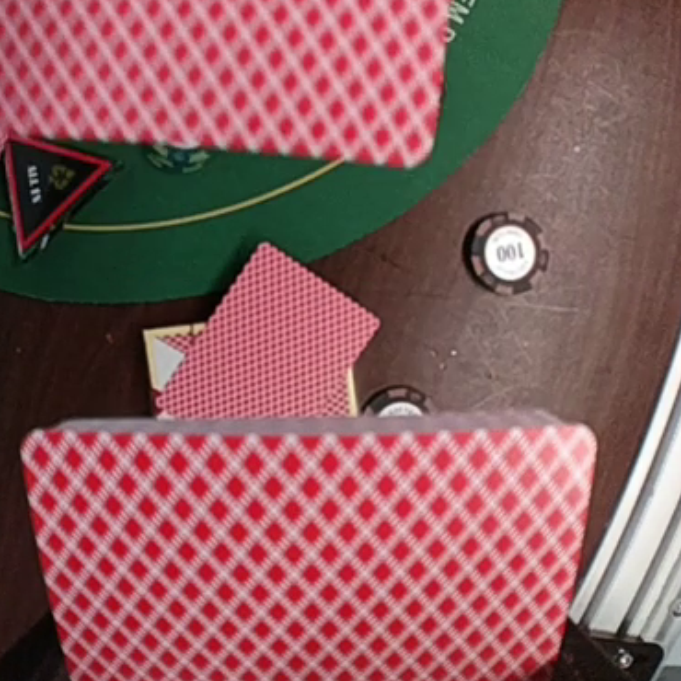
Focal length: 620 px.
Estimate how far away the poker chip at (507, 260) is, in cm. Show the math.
Actual span ≈ 3.9 cm
Endpoints: (507, 214), (507, 295)
Apparent span = 295 − 214 = 81 px
Distance = focal length × actual span / apparent span = 620 × 3.9 / 81 = 29.9 cm
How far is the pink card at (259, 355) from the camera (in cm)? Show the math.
Actual span ≈ 6.4 cm
Endpoints: (208, 323), (330, 401)
Apparent span = √((330 − 208)² + (401 − 323)²) = 145 px
Distance = focal length × actual span / apparent span = 620 × 6.4 / 145 = 27.4 cm
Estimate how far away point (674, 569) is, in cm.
29.6
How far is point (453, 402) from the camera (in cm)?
29.4
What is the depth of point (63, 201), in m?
0.276
